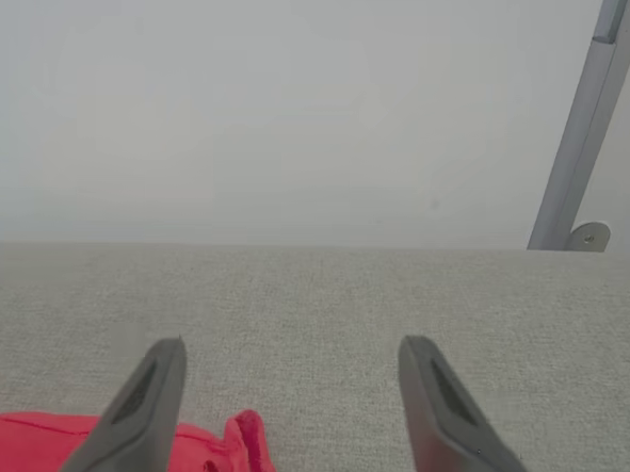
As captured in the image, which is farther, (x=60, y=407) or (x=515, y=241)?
(x=515, y=241)

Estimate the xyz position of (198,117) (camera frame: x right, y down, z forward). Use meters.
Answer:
(-0.109, -0.111, 0.495)

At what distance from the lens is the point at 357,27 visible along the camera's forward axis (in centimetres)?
45.7

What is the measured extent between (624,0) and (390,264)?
14.27 inches

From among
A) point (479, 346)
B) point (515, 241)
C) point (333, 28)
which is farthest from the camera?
point (515, 241)

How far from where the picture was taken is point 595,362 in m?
0.289

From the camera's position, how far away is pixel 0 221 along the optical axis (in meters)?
0.547

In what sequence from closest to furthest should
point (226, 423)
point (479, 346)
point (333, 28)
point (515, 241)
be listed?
point (226, 423)
point (479, 346)
point (333, 28)
point (515, 241)

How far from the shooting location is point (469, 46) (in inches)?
18.41

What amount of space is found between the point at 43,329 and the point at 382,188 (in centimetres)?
35.1

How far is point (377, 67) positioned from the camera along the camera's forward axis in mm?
475

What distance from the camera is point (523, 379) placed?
0.275m

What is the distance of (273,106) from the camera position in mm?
492

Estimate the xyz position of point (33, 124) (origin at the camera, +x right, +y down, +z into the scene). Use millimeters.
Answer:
(-269, -107, 491)

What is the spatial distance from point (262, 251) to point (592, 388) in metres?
0.214

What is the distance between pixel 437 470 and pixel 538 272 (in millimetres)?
313

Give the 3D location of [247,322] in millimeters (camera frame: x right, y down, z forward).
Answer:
(-39, 51, 302)

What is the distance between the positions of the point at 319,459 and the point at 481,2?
0.389 m

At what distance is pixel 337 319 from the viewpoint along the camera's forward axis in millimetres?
308

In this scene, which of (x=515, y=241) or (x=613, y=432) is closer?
(x=613, y=432)

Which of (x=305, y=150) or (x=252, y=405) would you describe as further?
(x=305, y=150)

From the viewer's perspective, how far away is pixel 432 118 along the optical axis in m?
0.502

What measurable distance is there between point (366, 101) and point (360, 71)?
0.092 ft
